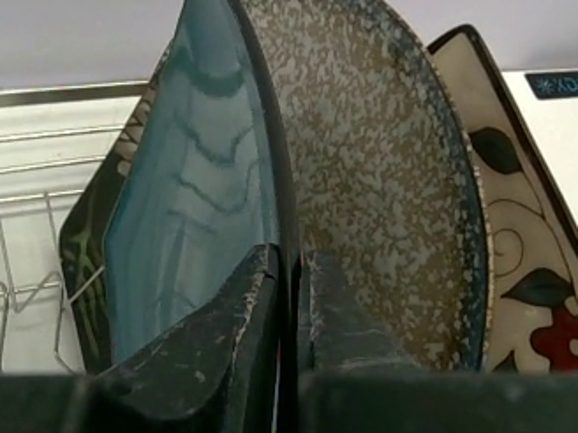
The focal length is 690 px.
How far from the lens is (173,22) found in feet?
1.648

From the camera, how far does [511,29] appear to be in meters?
0.641

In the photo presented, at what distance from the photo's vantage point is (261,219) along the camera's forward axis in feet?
0.510

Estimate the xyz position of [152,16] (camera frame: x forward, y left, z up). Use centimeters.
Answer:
(49.2, 9.7, 14.3)

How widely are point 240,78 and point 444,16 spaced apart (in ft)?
1.520

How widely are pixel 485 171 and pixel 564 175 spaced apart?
0.355 m

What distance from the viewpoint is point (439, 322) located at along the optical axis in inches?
10.39

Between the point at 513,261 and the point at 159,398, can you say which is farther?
the point at 513,261

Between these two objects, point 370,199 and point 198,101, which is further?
point 370,199

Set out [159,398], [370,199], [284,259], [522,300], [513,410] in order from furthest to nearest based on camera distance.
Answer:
[522,300] > [370,199] > [284,259] > [159,398] > [513,410]

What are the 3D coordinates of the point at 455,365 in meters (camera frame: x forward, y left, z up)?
(0.252, -0.061, -0.054)

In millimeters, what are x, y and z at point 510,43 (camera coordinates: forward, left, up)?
(664, -218, 171)

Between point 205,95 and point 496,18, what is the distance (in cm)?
49.3

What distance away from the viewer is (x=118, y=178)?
37.6cm

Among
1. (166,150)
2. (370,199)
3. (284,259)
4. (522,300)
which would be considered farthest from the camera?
(522,300)

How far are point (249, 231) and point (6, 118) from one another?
38.6 centimetres

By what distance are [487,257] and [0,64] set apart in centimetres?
39.5

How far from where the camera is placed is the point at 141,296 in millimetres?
255

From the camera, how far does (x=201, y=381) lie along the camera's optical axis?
7.9 centimetres

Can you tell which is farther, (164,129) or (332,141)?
(332,141)

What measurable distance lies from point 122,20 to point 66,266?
0.179 meters

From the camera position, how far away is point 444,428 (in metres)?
0.033

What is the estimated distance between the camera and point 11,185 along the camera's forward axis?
474 mm
